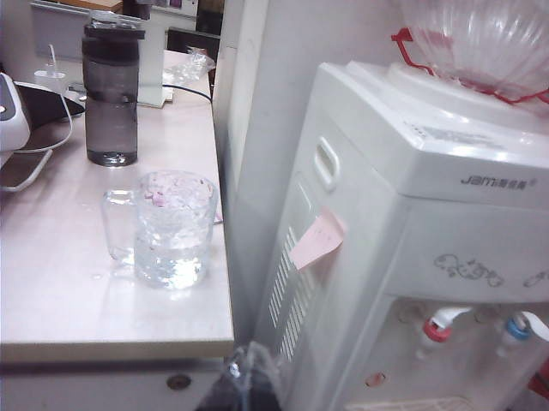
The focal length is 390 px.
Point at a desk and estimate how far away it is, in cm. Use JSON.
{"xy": [104, 318], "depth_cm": 34.9}
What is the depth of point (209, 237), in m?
0.393
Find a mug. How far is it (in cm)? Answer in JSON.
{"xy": [173, 228], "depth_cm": 36.0}
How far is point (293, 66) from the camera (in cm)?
53.7
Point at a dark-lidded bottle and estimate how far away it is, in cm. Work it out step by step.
Pixel: (112, 95)
Opposite edges: (106, 165), (114, 22)
Size in the image = √((114 - 106)² + (165 - 22)²) = 143 px
Physical size ≈ 19.6 cm
Distance = focal length × physical size / size in the image = 390 × 19.6 / 143 = 53.5 cm
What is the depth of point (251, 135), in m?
0.581
